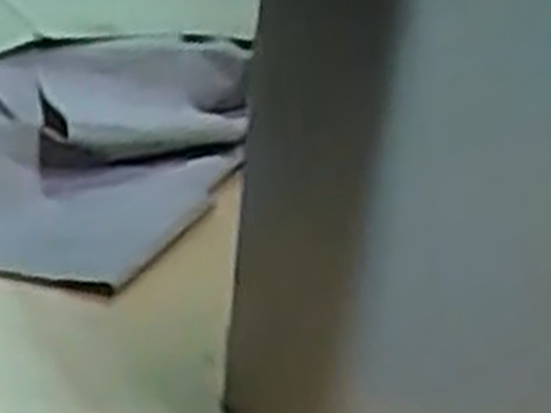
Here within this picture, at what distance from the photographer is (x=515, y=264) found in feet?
1.615

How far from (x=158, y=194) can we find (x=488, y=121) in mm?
294

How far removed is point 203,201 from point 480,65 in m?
0.312

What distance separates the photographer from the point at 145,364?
589mm

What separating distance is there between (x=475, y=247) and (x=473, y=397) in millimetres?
65

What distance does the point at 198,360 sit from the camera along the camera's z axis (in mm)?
600

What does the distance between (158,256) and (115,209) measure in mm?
44

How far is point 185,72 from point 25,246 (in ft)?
0.579

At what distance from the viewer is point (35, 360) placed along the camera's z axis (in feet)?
1.903

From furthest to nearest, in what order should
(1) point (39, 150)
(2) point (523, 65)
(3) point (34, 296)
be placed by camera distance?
(1) point (39, 150)
(3) point (34, 296)
(2) point (523, 65)

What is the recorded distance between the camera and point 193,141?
2.492ft

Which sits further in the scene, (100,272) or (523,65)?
(100,272)

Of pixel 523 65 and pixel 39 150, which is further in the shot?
pixel 39 150

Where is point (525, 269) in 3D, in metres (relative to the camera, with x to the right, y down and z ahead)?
(0.090, 0.023, 0.495)

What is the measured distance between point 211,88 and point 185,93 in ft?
0.053

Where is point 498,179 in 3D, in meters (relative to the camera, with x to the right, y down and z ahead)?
(0.077, -0.009, 0.471)

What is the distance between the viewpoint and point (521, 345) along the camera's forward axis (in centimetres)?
50.9

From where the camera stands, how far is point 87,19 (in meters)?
0.909

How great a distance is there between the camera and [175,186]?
28.73 inches

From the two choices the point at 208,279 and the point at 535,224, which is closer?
the point at 535,224

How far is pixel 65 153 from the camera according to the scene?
0.730m

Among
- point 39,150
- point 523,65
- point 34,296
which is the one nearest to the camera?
point 523,65

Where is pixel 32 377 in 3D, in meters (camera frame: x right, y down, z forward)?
(-0.106, 0.075, 0.569)
